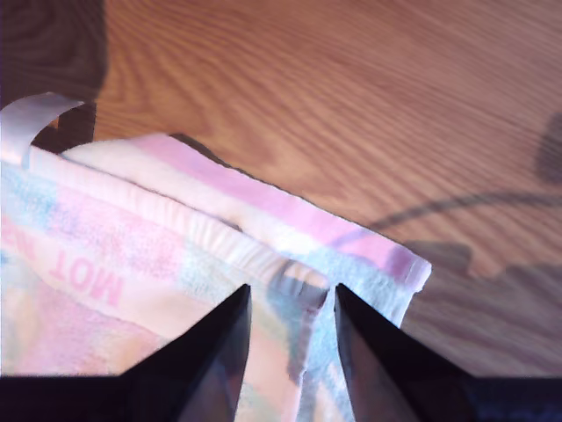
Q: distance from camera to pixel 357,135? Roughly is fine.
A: 161 millimetres
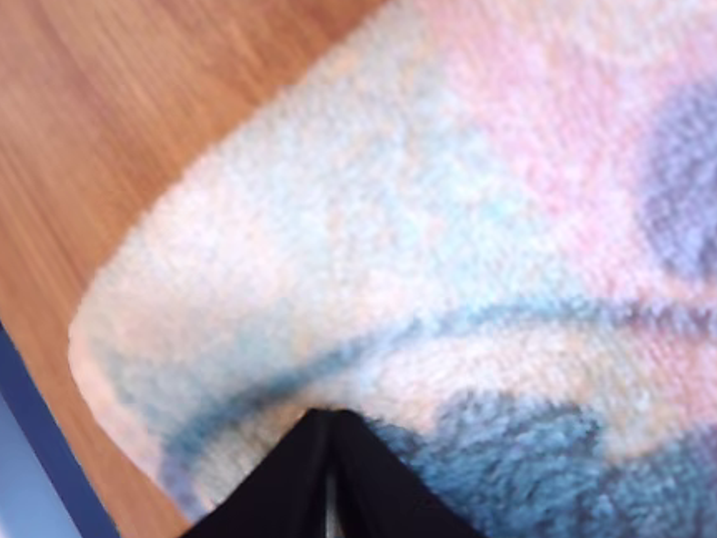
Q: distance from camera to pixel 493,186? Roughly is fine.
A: 118 millimetres
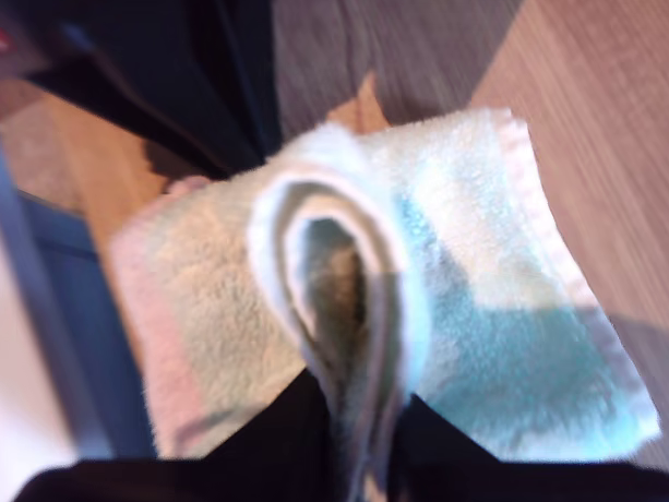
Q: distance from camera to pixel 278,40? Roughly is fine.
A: 179 millimetres
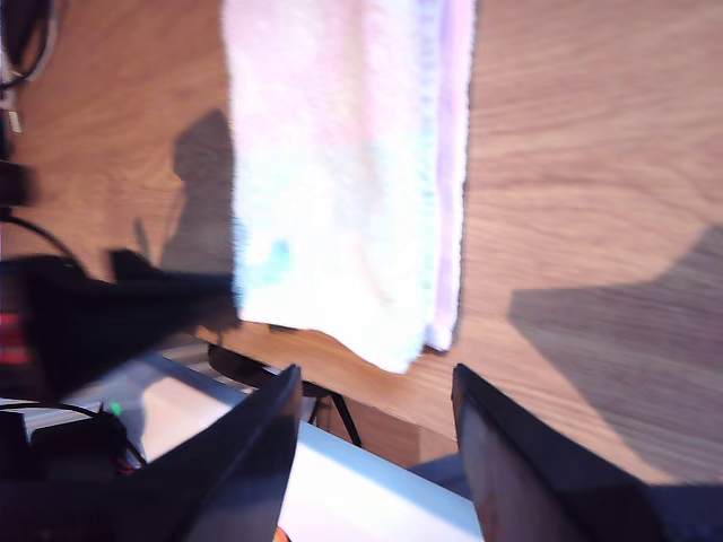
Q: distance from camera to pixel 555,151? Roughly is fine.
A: 154 millimetres
